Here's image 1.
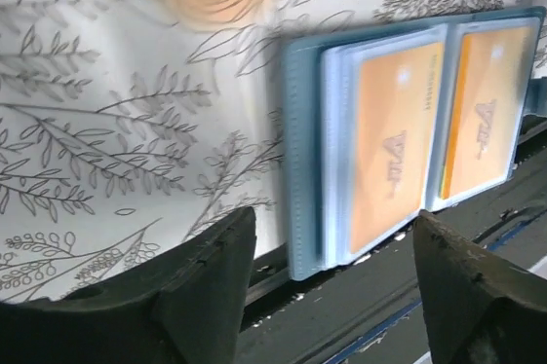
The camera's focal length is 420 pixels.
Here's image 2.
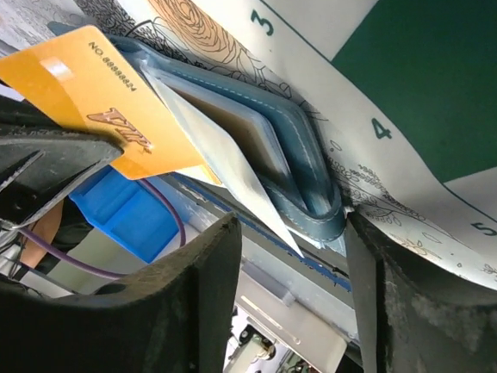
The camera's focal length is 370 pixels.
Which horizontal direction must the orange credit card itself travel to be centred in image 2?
right
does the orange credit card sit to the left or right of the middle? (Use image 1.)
right
